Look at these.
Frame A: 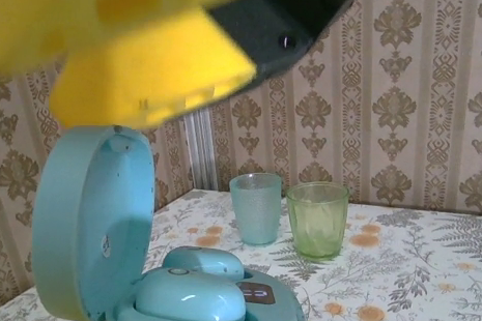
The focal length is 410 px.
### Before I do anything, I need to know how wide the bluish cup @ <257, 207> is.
Around 6.9 centimetres

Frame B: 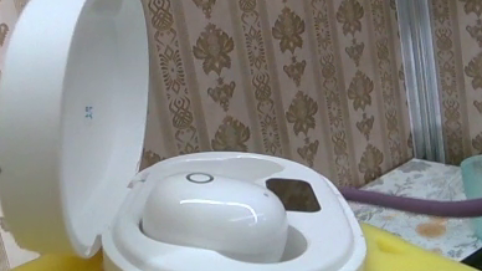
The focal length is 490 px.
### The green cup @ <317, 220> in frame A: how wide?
Around 7.5 centimetres

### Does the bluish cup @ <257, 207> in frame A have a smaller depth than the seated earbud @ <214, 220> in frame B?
No

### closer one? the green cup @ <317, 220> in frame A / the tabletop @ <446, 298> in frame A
The tabletop

